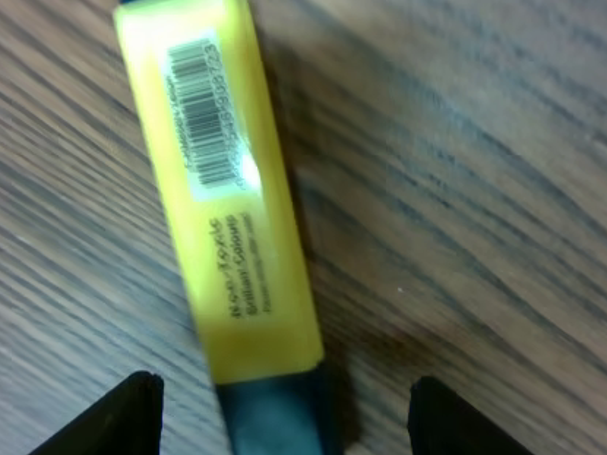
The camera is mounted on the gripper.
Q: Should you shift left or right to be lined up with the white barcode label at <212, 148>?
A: My answer: left.
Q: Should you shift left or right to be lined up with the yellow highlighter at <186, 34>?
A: My answer: left.
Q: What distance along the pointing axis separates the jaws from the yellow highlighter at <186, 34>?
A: 1.9 cm more.
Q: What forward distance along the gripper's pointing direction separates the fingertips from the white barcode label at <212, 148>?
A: Looks like 1.4 cm.
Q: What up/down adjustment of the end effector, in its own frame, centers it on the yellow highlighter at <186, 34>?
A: Shift 6.8 cm up.
